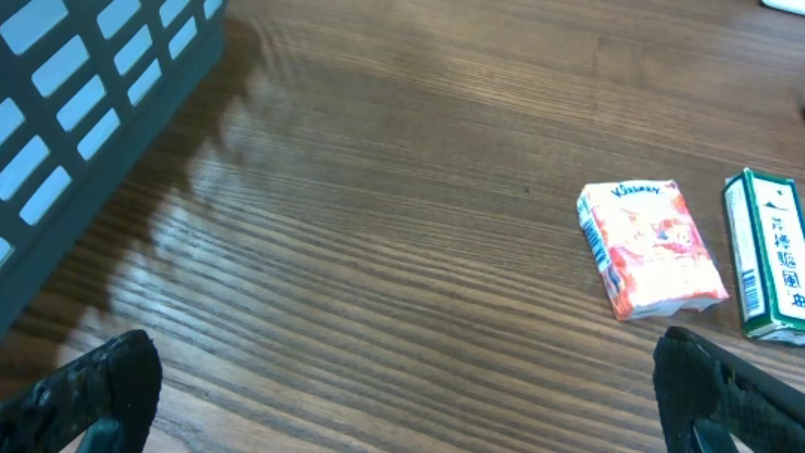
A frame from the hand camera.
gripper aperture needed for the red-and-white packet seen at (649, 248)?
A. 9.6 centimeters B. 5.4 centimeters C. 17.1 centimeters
B
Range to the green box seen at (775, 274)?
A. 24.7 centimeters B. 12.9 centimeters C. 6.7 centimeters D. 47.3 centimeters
A
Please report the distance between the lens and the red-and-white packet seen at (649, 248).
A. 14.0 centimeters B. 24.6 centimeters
B
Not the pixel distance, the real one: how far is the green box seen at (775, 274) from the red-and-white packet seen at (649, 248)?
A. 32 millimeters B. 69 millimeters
B
